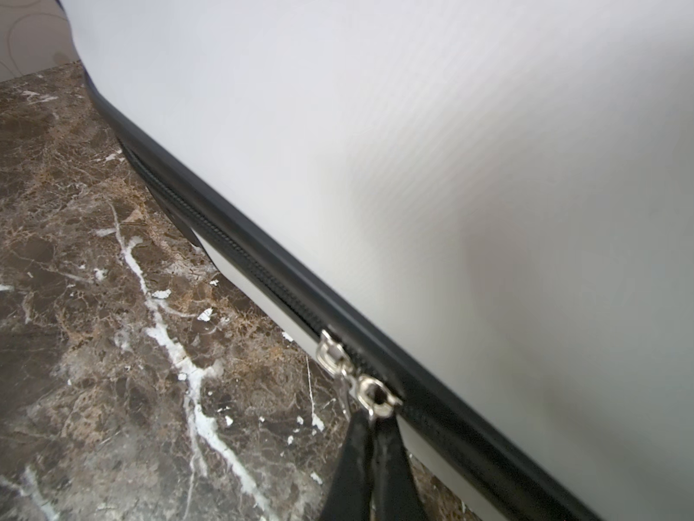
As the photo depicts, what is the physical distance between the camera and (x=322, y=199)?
0.062 m

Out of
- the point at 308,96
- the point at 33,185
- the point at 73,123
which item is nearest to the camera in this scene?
the point at 308,96

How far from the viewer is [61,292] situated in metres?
0.232

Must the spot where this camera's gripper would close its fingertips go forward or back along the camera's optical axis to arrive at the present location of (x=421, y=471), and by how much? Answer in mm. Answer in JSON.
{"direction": "forward", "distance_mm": 68}

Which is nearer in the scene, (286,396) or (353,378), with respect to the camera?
(353,378)

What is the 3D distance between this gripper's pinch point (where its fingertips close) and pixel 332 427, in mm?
95

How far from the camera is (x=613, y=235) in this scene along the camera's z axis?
0.119 ft

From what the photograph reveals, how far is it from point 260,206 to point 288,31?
0.128 feet

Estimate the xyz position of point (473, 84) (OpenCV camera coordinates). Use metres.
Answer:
(0.018, -0.022, 0.038)

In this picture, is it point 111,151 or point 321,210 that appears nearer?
point 321,210

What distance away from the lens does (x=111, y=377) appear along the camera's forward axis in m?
0.198

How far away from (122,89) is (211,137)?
0.055m

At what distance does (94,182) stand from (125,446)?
0.768 ft

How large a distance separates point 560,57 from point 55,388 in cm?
27.7

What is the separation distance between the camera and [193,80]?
7.4cm

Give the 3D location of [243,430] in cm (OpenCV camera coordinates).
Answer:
(-6.0, 9.4, 17.9)

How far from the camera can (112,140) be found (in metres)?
0.335

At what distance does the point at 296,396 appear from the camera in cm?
18.8

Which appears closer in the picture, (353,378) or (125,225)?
(353,378)

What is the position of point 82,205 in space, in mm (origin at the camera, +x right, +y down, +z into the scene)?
(-233, -46, 281)

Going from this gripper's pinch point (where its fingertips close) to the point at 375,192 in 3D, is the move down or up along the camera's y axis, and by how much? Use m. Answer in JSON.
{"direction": "up", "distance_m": 0.061}

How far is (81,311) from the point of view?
22.3cm

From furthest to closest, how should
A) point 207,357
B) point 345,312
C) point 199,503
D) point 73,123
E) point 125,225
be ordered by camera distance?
point 73,123 > point 125,225 > point 207,357 > point 199,503 > point 345,312

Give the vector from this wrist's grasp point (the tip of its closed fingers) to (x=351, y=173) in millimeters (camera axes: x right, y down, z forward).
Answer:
(-8, -65, -41)

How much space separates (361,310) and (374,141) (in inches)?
1.64

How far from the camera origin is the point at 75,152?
0.323 metres
